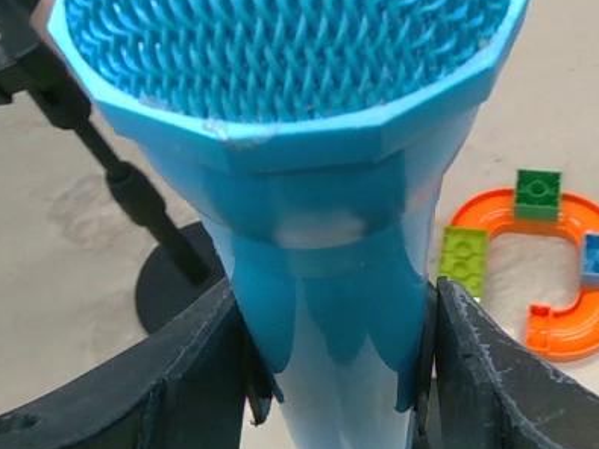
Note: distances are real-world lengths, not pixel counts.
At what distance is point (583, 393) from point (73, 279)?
51.9 centimetres

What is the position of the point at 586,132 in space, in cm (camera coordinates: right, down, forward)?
(23.4, -7.5, 50.5)

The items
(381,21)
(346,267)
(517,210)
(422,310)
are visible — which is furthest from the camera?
(517,210)

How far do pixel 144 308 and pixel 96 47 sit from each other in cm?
44.8

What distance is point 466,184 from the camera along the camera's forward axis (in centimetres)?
50.7

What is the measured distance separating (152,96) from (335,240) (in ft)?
0.094

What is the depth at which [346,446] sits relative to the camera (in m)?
0.144

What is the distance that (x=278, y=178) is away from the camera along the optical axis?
0.072 m

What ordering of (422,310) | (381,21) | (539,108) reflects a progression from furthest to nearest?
(539,108), (422,310), (381,21)

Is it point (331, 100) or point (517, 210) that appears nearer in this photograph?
point (331, 100)

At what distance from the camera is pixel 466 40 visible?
6.8 cm

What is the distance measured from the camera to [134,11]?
2.64 inches

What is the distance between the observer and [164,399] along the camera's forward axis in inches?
3.40

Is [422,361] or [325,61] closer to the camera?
[325,61]

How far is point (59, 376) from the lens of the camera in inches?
19.99

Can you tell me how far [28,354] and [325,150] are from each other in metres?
0.513

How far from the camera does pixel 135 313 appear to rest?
1.705ft

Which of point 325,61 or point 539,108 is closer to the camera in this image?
point 325,61

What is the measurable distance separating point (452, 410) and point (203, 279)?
39.8 centimetres

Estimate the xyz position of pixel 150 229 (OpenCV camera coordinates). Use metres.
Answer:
(-0.093, 0.003, 0.431)

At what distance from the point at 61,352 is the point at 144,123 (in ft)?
1.591

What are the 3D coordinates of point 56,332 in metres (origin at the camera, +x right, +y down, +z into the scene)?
(-0.183, 0.082, 0.529)

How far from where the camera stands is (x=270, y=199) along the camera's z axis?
76 mm
